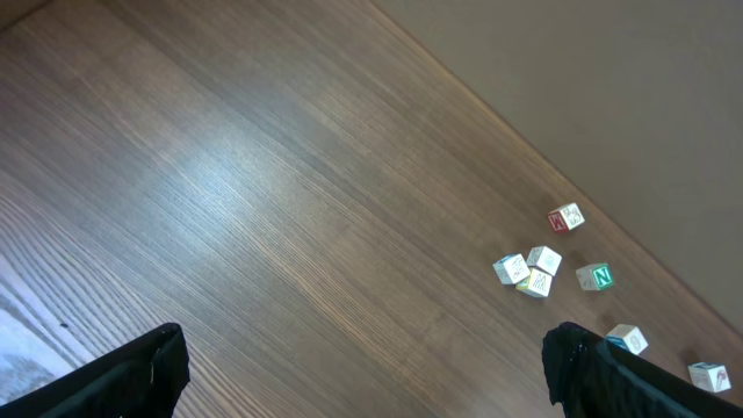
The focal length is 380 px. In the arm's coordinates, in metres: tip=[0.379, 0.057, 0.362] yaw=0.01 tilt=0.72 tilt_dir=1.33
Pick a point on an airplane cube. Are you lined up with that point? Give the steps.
Airplane cube: pixel (512, 268)
Going straight down, the gripper lands at: (306, 309)
Error right in the image: about 0.263 m
Error up in the image: about 0.052 m
Image right, in the arm's axes = (cos(yaw), sin(yaw)) = (cos(0.01), sin(0.01)) = (1.000, 0.010)
Image up, in the arm's axes = (-sin(yaw), cos(yaw)) = (-0.010, 1.000)
Move = error right * image right + error up * image up = 0.263 * (1.000, 0.010) + 0.052 * (-0.010, 1.000) = (0.262, 0.055) m
Target = tip + move = (0.379, 0.057) + (0.262, 0.055) = (0.641, 0.112) m
Length of the move = sqrt(0.262^2 + 0.055^2) = 0.268 m
Lined up (within 0.02 m)? 0.268 >= 0.02, so no
